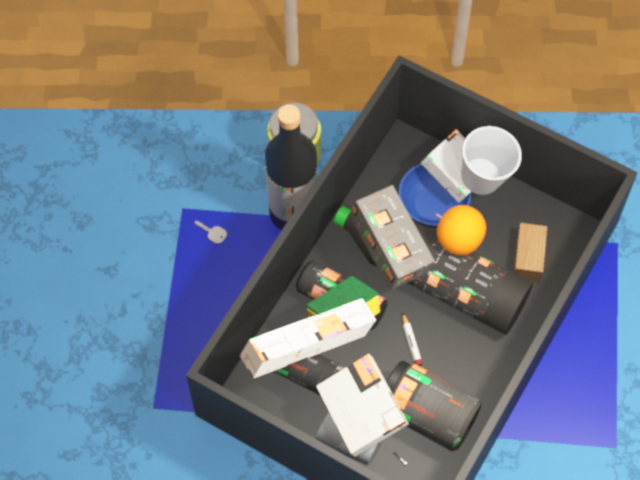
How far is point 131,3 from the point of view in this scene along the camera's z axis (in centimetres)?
358.8

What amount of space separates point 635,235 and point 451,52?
1.249 meters

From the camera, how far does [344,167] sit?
229.2 cm

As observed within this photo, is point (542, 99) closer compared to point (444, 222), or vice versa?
point (444, 222)

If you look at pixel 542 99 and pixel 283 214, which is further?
pixel 542 99

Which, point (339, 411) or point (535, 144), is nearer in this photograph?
point (339, 411)

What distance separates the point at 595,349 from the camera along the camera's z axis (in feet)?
7.496

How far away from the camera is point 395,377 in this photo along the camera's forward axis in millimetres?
2177

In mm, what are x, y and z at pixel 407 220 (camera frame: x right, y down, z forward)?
(127, -28, 2214)

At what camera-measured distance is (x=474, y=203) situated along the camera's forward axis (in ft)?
7.837

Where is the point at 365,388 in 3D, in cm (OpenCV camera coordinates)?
(6.4, 20.9, 213.6)

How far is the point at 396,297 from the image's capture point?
2320 mm

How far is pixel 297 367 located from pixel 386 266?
7.67 inches

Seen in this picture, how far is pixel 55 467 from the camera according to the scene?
2.209 m

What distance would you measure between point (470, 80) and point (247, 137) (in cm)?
116.2

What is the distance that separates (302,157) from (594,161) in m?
0.433

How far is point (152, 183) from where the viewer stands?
2.410 m
